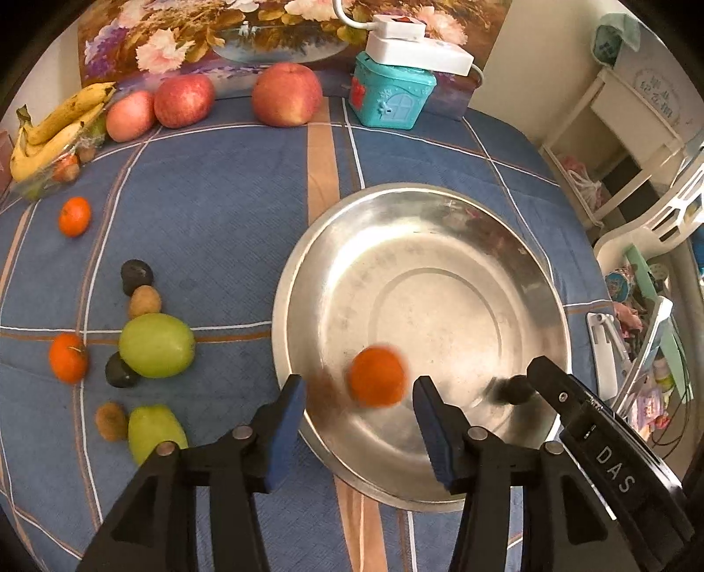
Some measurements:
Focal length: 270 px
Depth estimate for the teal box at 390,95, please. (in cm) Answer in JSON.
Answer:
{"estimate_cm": 21.6}
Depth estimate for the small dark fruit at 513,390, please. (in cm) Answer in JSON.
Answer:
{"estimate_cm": 16.9}
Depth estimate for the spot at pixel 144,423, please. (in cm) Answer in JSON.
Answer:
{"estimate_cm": 10.1}
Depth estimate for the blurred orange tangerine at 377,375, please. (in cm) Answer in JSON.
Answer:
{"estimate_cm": 14.6}
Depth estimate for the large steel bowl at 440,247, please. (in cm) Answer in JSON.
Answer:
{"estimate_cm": 21.2}
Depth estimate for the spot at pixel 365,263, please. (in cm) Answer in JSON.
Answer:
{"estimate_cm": 19.1}
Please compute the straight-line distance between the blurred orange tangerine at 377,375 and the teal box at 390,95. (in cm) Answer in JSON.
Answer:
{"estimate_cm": 27.1}
